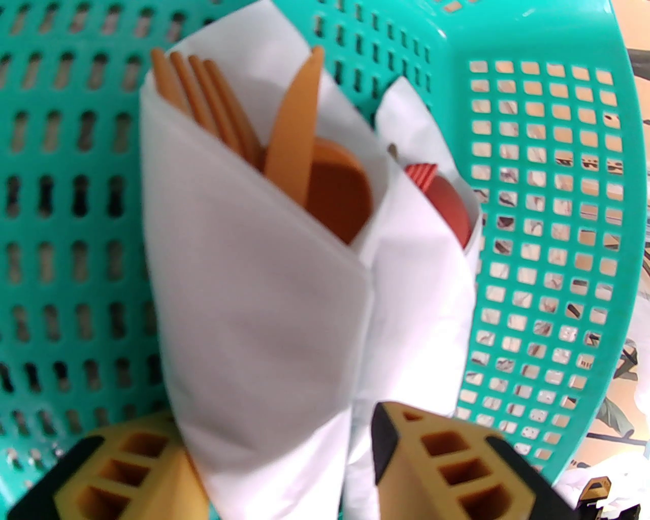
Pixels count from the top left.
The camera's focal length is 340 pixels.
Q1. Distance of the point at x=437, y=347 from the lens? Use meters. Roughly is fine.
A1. 0.11

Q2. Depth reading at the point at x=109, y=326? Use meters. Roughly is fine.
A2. 0.07

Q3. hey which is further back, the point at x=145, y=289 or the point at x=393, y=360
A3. point at x=393, y=360

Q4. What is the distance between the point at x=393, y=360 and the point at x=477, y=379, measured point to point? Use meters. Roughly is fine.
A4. 0.07

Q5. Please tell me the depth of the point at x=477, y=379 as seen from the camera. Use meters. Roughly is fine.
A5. 0.14

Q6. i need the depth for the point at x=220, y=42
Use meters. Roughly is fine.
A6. 0.07

